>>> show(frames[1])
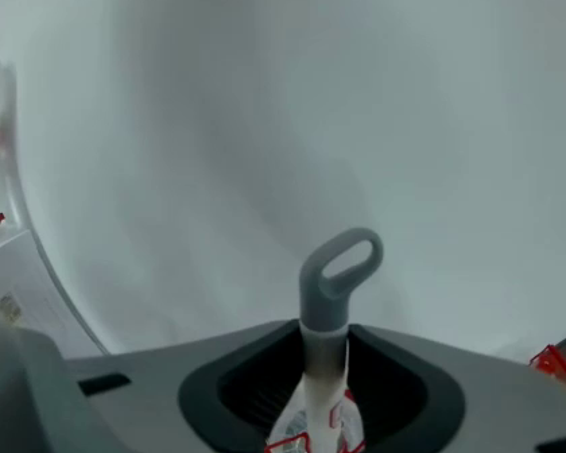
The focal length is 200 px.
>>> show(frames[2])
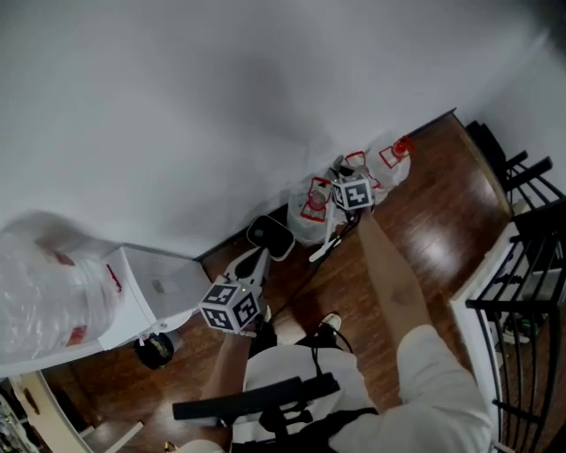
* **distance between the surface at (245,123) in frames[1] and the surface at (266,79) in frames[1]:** 5.4 centimeters.
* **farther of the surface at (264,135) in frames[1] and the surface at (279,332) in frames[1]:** The surface at (264,135) in frames[1].
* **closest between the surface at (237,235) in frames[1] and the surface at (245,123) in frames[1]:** The surface at (245,123) in frames[1].
